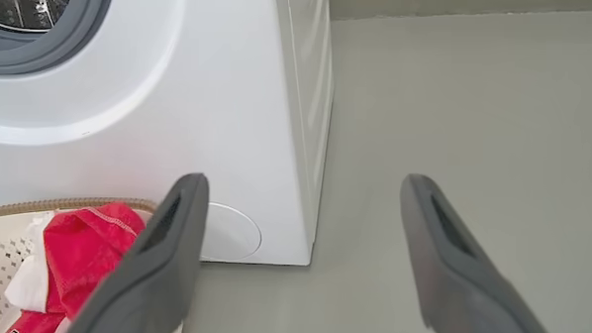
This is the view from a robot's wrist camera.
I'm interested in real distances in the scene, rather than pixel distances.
1. Can you estimate how far the spot at pixel (405, 107) is from the spot at pixel (527, 191)?
I'd say 0.280 metres.
2. Determine whether the spot at pixel (336, 55) is located at a distance greater than 0.48 metres from the camera. Yes or no?
Yes
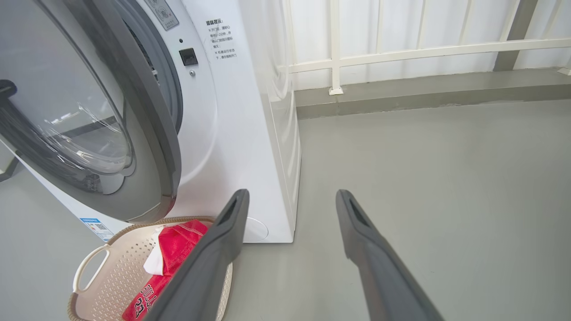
3. Can you estimate how far the spot at pixel (398, 164) is from the spot at pixel (519, 10)?
I'd say 0.972 metres.
4. Determine whether the spot at pixel (398, 164) is located at a distance greater than 0.43 metres from the camera. Yes or no?
Yes
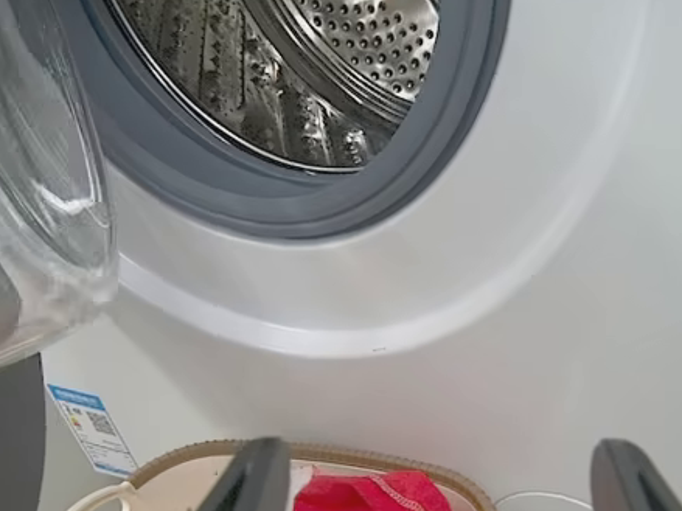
5. Can you estimate how far the spot at pixel (546, 331) is from the spot at pixel (174, 0)?
I'd say 0.527 metres.
6. Determine whether the spot at pixel (546, 331) is located at a distance greater than 0.9 metres from the camera. Yes or no?
No
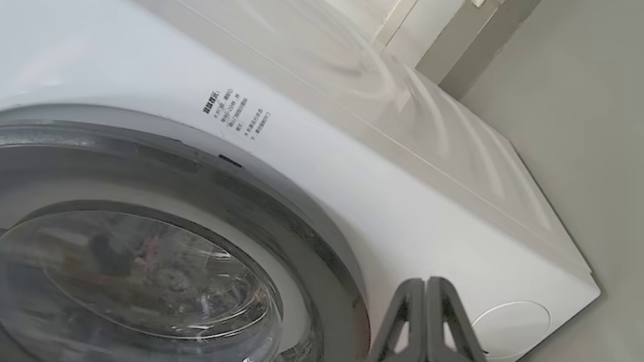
7. Can you estimate how far the spot at pixel (598, 108) is from the spot at pixel (67, 184)?
I'd say 0.730 metres.
8. Determine whether the spot at pixel (598, 108) is located at a distance greater than 0.48 metres from the camera. Yes or no?
Yes
